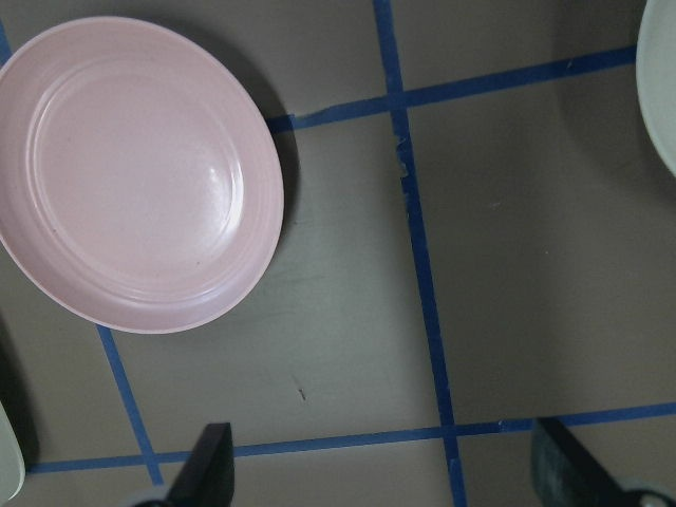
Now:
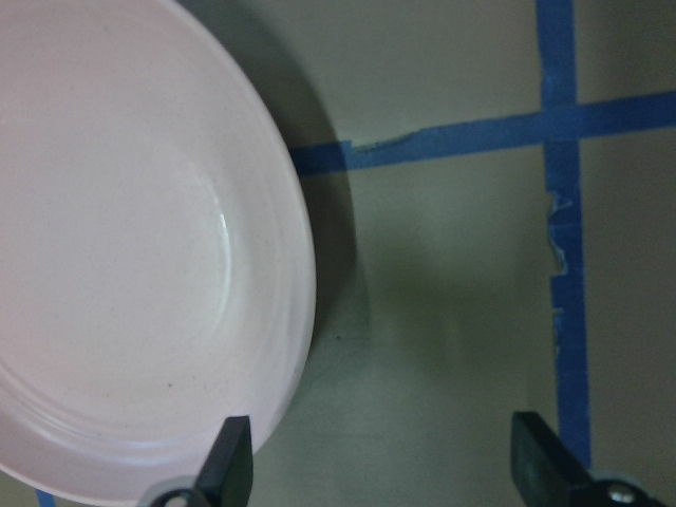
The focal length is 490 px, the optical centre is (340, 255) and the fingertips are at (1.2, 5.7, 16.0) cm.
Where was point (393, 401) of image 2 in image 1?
[327, 256]
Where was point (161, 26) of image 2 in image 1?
[185, 55]
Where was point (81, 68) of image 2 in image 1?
[136, 79]
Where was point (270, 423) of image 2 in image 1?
[261, 270]
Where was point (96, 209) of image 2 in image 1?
[148, 161]
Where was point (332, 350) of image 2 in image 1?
[293, 230]
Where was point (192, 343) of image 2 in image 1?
[210, 236]
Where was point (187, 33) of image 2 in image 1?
[201, 58]
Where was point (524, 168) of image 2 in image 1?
[382, 124]
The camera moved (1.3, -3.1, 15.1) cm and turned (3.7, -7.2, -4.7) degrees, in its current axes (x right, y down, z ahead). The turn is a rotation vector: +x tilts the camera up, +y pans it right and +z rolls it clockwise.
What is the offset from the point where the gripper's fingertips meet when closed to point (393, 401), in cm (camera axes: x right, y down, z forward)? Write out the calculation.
In image 1: (327, 256)
Lens distortion: small
With the camera's turn undone = (327, 256) rotated by (-3.7, 7.2, 4.7) degrees = (387, 289)
Shift in y = 289 - 401 = -112 px
Pixels from centre = 289 - 255 = 34 px
Depth = (focal length * move down - pixels from centre * move ahead) / shift = (490 * (-3.1) - 34 * 15.1) / (-112) = (-1519 - 513.4) / (-112) = -2032.4 / (-112) = 18.1 cm
Right of the camera = (x - centre x) * depth / focal length = (393 - 340) * 18.1 / 490 = 2.0 cm
Down from the camera = (y - centre y) * depth / focal length = (401 - 255) * 18.1 / 490 = 5.4 cm
Offset = (right, down, depth) - fingertips = (2.0, 5.4, 18.1) - (1.2, 5.7, 16.0) = (0.8, -0.3, 2.1) cm
Between the fingers? no
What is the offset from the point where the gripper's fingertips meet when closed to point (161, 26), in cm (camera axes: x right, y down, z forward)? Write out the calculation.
In image 1: (185, 55)
Lens distortion: small
With the camera's turn undone = (185, 55) rotated by (-3.7, 7.2, 4.7) degrees = (268, 87)
Shift in x = 268 - 161 = 107 px
Pixels from centre = 268 - 340 = -72 px
Depth = (focal length * move right - pixels from centre * move ahead) / shift = (490 * 1.3 - (-72) * 15.1) / 107 = (637 - (-1087.2)) / 107 = 1724.2 / 107 = 16.1 cm
Right of the camera = (x - centre x) * depth / focal length = (161 - 340) * 16.1 / 490 = -5.9 cm
Down from the camera = (y - centre y) * depth / focal length = (26 - 255) * 16.1 / 490 = -7.5 cm
Offset = (right, down, depth) - fingertips = (-5.9, -7.5, 16.1) - (1.2, 5.7, 16.0) = (-7.1, -13.2, 0.1) cm
Between the fingers? no
